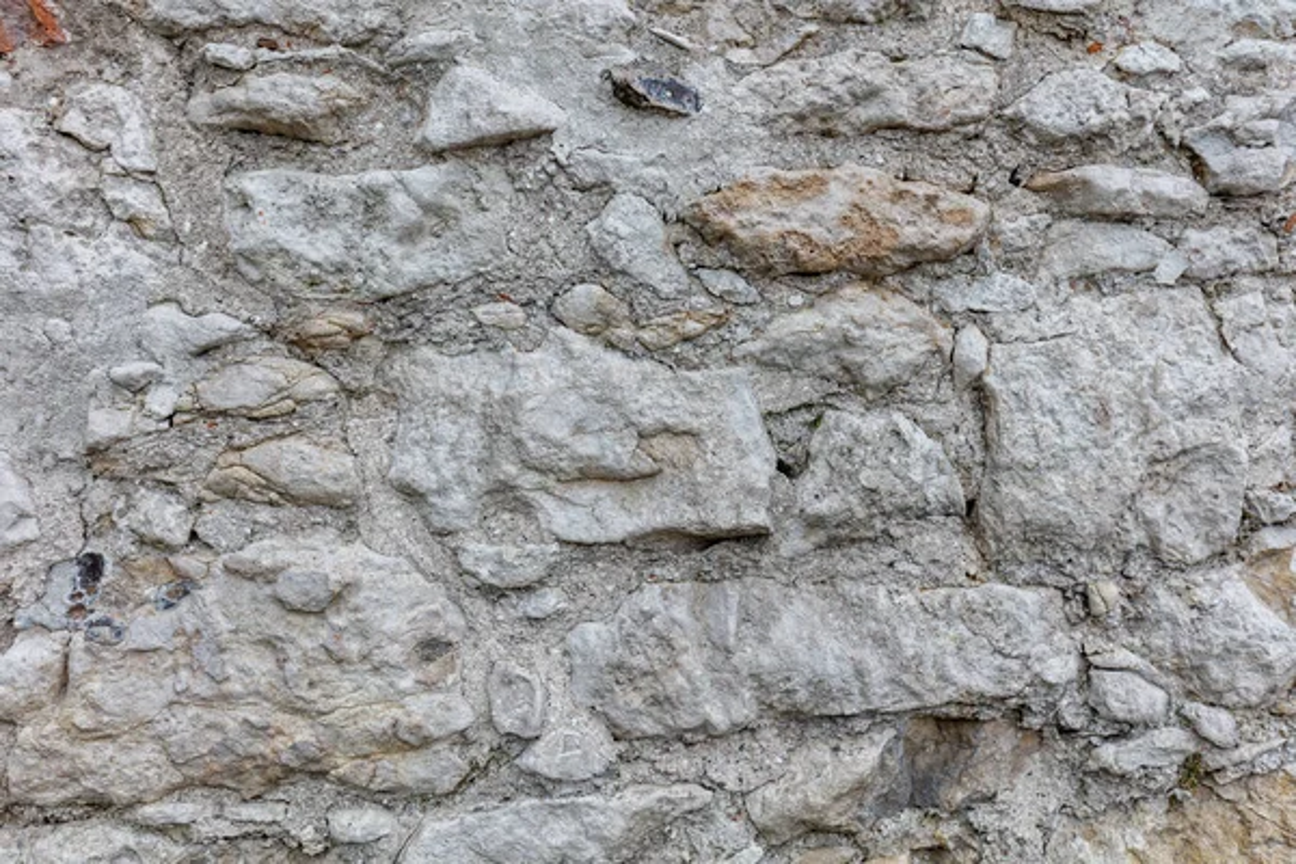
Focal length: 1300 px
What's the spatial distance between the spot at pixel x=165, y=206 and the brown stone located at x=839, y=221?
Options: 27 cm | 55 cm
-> 55 cm
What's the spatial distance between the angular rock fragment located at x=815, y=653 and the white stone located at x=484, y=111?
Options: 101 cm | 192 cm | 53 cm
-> 53 cm
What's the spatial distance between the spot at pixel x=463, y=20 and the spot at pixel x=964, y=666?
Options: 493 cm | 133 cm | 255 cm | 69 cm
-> 69 cm
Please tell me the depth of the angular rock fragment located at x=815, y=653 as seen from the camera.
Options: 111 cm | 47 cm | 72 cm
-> 111 cm
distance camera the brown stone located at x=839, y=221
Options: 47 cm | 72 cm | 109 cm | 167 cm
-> 109 cm
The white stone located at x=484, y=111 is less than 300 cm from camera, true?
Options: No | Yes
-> Yes
